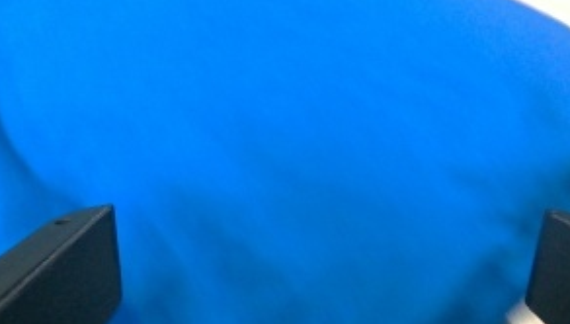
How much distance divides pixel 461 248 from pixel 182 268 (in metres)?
0.062

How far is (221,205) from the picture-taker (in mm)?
102

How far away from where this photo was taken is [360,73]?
0.405 feet

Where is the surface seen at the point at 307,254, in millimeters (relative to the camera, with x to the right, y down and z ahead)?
(5, 21, 95)

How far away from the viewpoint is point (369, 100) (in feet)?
0.385

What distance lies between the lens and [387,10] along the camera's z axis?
138 millimetres

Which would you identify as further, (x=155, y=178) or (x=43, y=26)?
(x=43, y=26)

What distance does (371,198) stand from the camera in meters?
0.101

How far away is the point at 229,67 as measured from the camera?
0.420 ft

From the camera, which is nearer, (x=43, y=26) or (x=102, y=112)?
(x=102, y=112)

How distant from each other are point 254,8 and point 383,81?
0.051m

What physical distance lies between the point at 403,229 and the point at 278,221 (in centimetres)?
2.9

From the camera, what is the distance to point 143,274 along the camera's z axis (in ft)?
0.312

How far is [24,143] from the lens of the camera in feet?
0.384

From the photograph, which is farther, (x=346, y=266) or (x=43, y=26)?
(x=43, y=26)

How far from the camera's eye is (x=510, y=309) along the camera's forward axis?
3.40 inches

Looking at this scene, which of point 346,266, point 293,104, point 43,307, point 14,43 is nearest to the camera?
point 43,307

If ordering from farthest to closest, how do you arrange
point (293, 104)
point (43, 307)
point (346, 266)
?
point (293, 104) → point (346, 266) → point (43, 307)

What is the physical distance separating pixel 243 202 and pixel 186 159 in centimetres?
2.0

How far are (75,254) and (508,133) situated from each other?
100 mm

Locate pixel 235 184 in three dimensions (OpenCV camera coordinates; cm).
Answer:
(-1.2, 0.6, 10.5)

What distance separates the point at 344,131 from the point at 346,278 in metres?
0.039

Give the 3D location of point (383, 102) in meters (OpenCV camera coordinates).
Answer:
(0.027, -0.016, 0.117)
